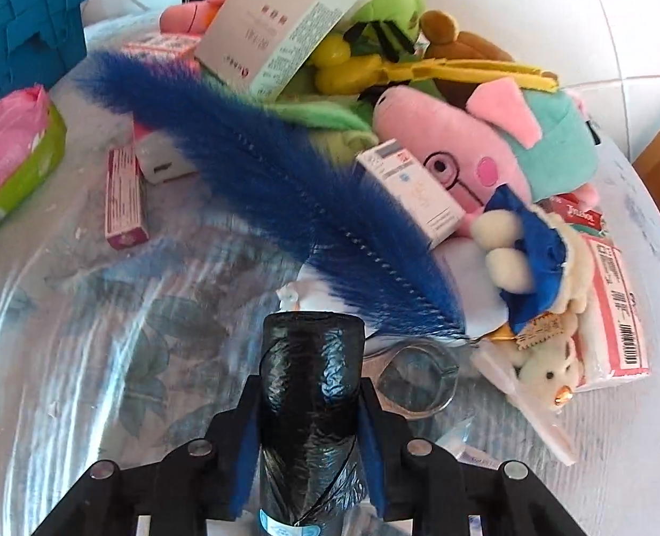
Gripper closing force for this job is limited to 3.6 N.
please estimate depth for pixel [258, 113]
Approximately 6.6 in.
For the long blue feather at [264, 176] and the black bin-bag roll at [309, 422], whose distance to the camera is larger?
The long blue feather.
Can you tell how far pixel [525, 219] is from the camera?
Approximately 5.5 in.
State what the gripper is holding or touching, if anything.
The gripper is holding a shiny black cylindrical roll between its jaws.
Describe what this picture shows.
A gripper with a black roll between its jaws is over a table covered in clear plastic, with a pile of plush toys, small boxes and a fluffy blue feather-like item on it.
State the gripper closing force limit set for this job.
3.6 N
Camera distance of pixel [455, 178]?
Approximately 7.3 in.
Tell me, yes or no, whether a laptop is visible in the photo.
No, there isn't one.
